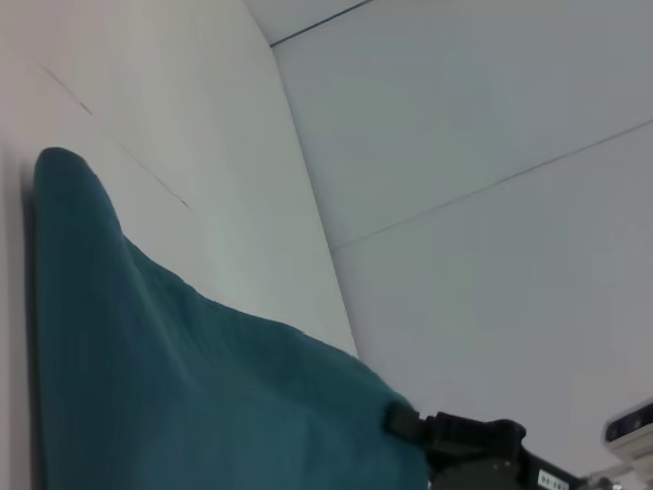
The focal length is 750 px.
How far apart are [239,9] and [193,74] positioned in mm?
375

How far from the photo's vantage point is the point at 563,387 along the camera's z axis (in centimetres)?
83.9

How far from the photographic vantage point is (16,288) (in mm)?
300

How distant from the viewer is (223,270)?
0.554 m

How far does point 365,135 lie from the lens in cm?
105.5

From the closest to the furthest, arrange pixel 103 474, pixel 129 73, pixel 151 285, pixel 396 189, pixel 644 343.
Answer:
pixel 103 474 → pixel 151 285 → pixel 129 73 → pixel 644 343 → pixel 396 189

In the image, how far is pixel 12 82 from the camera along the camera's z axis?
36.1 centimetres

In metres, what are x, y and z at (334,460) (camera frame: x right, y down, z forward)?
(0.004, 0.119, 0.419)

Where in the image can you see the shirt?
(184, 406)

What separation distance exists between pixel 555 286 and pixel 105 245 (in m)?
0.684

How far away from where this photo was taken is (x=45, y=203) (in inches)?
12.44

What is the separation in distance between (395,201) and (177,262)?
563 mm

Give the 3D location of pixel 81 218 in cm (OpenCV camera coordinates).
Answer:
(-10.1, -1.1, 31.2)

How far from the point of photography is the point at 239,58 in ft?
2.948

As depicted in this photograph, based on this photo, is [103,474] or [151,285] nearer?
[103,474]

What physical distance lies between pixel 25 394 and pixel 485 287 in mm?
703

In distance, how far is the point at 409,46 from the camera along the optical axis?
1.085 metres

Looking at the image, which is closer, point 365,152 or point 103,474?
point 103,474
